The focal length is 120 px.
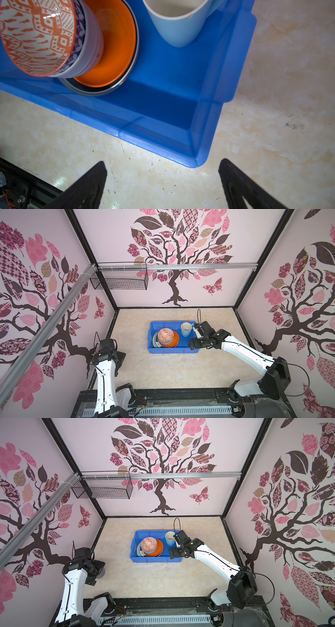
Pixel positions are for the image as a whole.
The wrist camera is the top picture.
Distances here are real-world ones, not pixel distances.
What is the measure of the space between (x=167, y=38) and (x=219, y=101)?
122 millimetres

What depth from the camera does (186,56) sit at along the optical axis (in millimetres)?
226

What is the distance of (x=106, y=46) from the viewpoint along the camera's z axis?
0.717ft

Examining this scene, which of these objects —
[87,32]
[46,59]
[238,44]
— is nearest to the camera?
[238,44]

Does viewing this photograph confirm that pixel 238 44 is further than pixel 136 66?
No

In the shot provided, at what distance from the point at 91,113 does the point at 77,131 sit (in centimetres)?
15.6

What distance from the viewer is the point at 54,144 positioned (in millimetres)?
288

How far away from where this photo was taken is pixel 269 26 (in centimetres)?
20.1

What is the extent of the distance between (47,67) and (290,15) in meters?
0.390

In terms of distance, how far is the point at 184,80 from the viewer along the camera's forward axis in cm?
22.8

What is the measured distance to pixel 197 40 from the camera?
0.725 ft

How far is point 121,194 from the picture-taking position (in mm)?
256

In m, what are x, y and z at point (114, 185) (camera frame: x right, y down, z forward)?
(-0.106, 0.177, 0.259)

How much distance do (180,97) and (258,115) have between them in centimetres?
13.9

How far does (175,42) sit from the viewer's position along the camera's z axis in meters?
0.191

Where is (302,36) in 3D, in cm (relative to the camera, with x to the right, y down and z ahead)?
(23.0, -9.7, 19.3)

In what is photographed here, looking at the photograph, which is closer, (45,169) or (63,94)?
(63,94)
